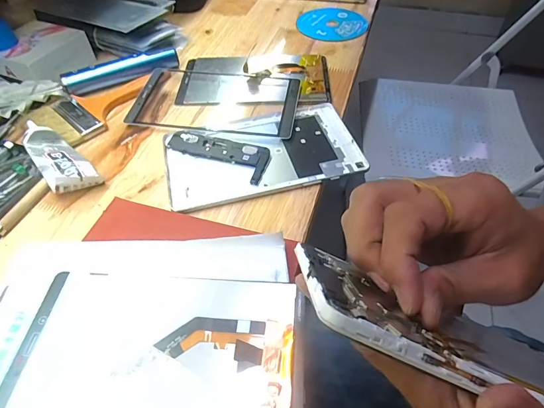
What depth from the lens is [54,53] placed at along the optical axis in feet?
1.553

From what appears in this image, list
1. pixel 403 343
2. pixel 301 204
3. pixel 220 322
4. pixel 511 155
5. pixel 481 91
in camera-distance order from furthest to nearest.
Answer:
pixel 481 91, pixel 511 155, pixel 301 204, pixel 220 322, pixel 403 343

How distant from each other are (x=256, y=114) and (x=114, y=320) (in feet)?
0.924

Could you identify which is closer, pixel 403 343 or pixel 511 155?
pixel 403 343

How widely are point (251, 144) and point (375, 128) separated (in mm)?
509

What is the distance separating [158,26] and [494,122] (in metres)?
0.770

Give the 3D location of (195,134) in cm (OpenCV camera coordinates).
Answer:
(-8.9, -8.0, 42.5)

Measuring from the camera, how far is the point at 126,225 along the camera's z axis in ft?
1.106

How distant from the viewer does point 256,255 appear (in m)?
0.304

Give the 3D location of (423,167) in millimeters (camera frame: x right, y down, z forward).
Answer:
(322, -77, 785)

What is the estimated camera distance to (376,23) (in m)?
1.662

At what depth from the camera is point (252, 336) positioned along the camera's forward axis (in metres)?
0.263

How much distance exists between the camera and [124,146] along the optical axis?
0.425 meters

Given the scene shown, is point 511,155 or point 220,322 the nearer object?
point 220,322

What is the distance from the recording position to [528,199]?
2.427 ft

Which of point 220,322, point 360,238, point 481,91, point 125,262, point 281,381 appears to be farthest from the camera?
point 481,91

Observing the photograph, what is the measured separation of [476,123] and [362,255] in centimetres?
84.3

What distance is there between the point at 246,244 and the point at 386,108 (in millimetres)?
693

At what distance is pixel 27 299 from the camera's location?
287 millimetres

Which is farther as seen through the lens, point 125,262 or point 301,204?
point 301,204

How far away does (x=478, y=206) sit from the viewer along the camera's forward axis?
17.2cm

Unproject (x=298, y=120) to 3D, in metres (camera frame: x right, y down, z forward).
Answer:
(0.032, -0.101, 0.446)

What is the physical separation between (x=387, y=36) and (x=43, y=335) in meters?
1.756
